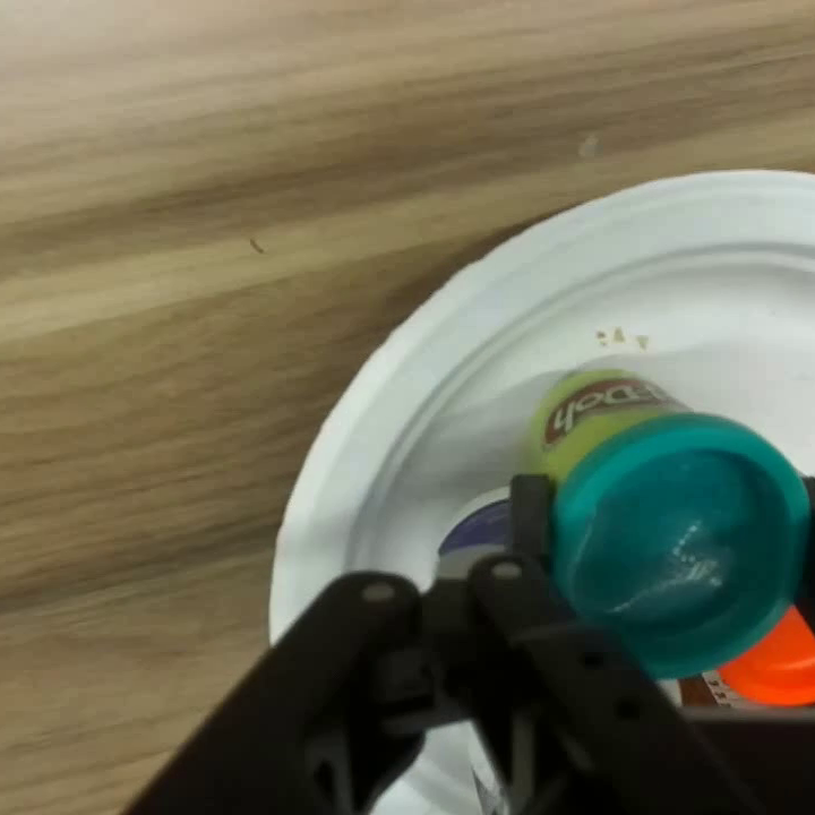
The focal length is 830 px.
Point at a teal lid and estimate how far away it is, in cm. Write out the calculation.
Position in the image: (680, 505)
Opposite edges: (588, 457), (780, 617)
Size in the image = √((780 − 588)² + (617 − 457)²) = 250 px
Physical size ≈ 4.8 cm
Depth = focal length × physical size ÷ size in the image = 830 × 4.8 ÷ 250 = 15.9 cm
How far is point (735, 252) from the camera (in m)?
0.187
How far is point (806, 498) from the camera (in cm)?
15.3
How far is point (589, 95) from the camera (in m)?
0.180
